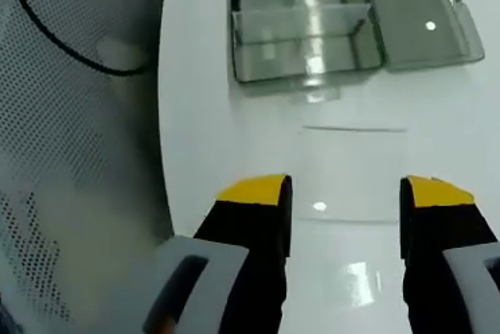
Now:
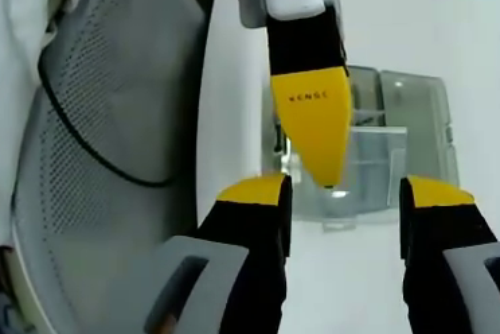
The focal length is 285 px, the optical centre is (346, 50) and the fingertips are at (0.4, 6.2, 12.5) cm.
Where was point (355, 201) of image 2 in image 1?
[342, 66]
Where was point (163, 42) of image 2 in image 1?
out of view
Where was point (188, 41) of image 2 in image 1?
out of view
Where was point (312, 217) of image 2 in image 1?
[289, 89]
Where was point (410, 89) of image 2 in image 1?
out of view
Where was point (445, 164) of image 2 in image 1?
[457, 19]
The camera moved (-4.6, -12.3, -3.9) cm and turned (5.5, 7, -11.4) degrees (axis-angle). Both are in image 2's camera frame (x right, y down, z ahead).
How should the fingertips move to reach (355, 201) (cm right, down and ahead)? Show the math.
Same point in image 1: (342, 66)
Lens distortion: too large to triangulate
Depth ≈ 27.7 cm
Right of the camera ≈ 1.0 cm
Down from the camera ≈ 16.3 cm
From the fingertips = (right, down, depth) − fingertips = (1.0, 16.3, 27.7) − (0.4, 6.2, 12.5) = (0.6, 10.1, 15.2) cm
Between the fingers? no
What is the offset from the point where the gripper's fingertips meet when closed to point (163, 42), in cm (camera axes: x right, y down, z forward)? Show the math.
Same point in image 1: out of view, so can't triangulate
Depth ≈ 22.7 cm
Right of the camera ≈ -17.1 cm
Down from the camera ≈ -0.8 cm
From the fingertips = (right, down, depth) − fingertips = (-17.1, -0.8, 22.7) − (0.4, 6.2, 12.5) = (-17.5, -7.0, 10.2) cm
Between the fingers? no
